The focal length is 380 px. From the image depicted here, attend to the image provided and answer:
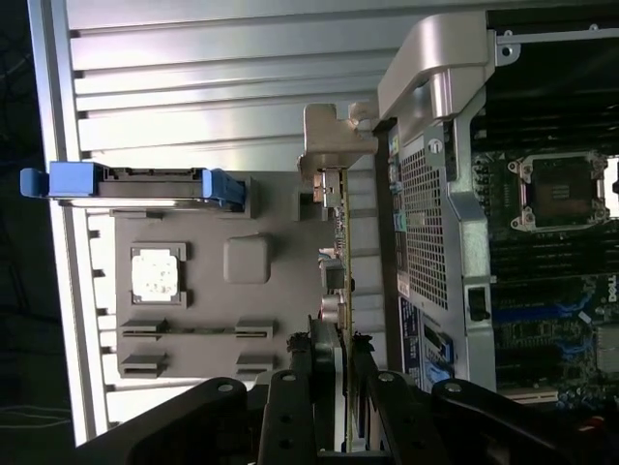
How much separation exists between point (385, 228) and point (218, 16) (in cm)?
26.6

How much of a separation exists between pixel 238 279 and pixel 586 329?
354 millimetres

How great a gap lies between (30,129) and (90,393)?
3.729ft

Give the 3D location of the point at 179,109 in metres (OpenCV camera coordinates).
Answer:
(-0.129, -0.127, 0.380)

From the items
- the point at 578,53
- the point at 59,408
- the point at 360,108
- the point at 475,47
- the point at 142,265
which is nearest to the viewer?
the point at 360,108

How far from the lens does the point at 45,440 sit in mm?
1231

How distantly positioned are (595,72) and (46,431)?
5.306 feet

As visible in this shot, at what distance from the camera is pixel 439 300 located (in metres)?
0.260

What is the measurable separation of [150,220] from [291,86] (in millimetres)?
193

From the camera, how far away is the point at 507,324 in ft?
1.227

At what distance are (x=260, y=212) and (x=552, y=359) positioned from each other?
1.068 ft

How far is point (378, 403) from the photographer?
0.094 metres

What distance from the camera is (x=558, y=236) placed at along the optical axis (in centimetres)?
36.9

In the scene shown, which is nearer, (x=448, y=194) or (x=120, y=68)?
(x=448, y=194)

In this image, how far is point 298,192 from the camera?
0.340 meters

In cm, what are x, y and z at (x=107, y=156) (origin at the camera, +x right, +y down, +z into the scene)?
(-20.3, -8.2, 38.2)

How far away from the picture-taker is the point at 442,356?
0.253 metres

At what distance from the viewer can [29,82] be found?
3.884ft

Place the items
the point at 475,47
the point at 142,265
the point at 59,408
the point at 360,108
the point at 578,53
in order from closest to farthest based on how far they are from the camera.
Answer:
the point at 360,108, the point at 475,47, the point at 578,53, the point at 142,265, the point at 59,408

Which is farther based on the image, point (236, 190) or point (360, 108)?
point (236, 190)

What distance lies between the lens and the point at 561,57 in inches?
9.93

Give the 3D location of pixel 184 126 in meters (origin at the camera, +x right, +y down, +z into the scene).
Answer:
(-0.124, -0.111, 0.380)
